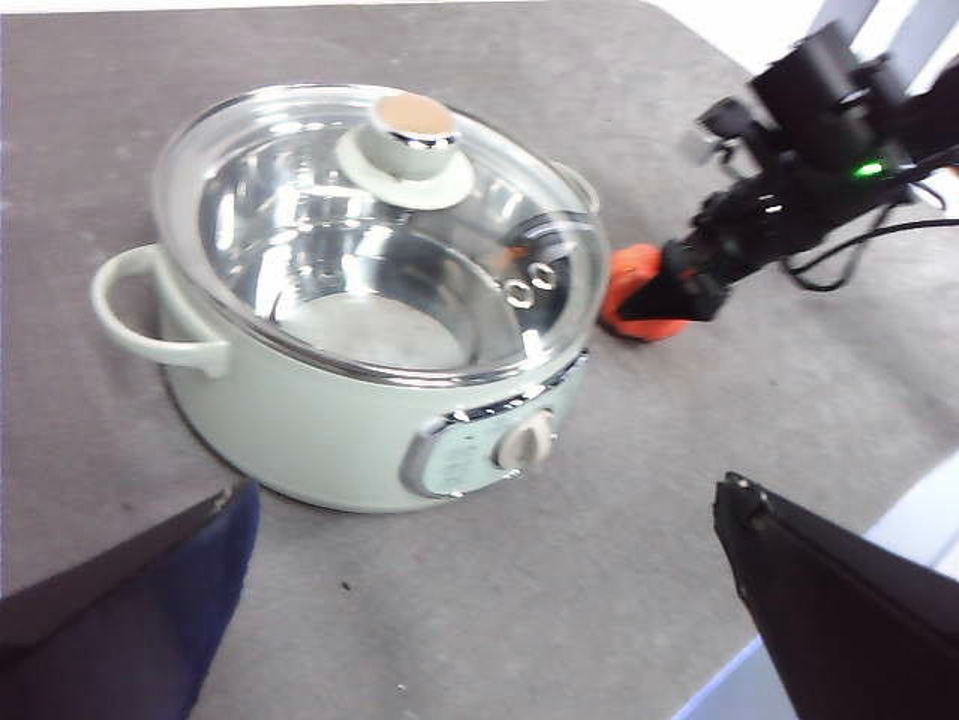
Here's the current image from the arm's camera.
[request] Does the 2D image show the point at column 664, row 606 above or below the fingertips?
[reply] below
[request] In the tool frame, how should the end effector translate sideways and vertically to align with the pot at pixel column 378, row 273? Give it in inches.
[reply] left 3.2 inches, down 1.6 inches
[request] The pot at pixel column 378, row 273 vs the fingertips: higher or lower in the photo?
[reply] higher
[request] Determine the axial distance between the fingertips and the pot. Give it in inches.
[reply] 14.6 inches
